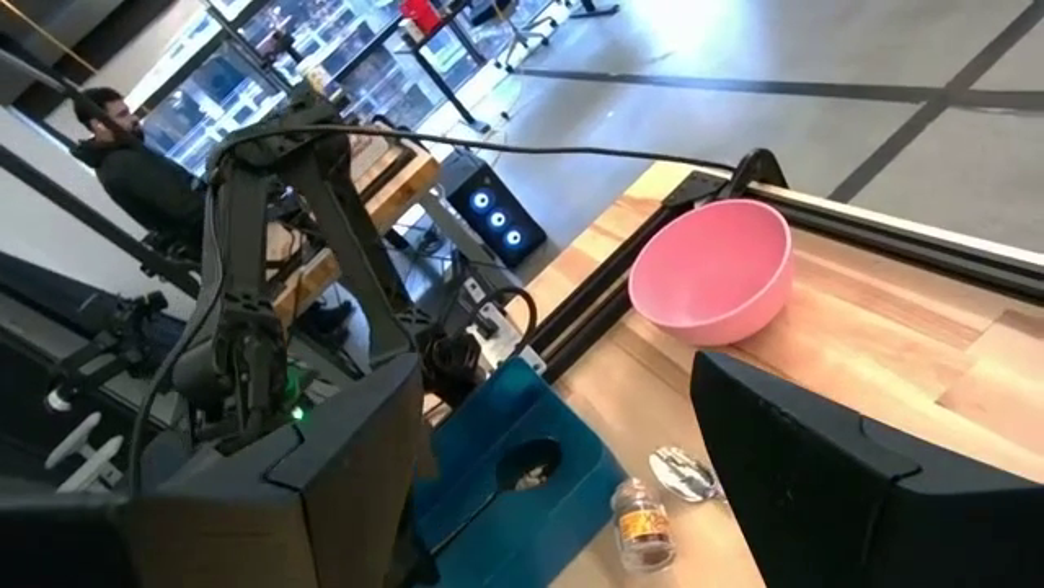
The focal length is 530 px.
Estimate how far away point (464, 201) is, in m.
2.318
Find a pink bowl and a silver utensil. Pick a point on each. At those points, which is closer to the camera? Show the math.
Pink bowl: pixel (712, 271), depth: about 52.7 cm
Silver utensil: pixel (682, 474), depth: about 41.4 cm
Compare the depths: 41.4 < 52.7
Closer to the camera: silver utensil
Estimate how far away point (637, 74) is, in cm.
311.5
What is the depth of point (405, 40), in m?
3.804
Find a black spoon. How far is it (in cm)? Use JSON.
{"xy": [530, 459], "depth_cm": 54.1}
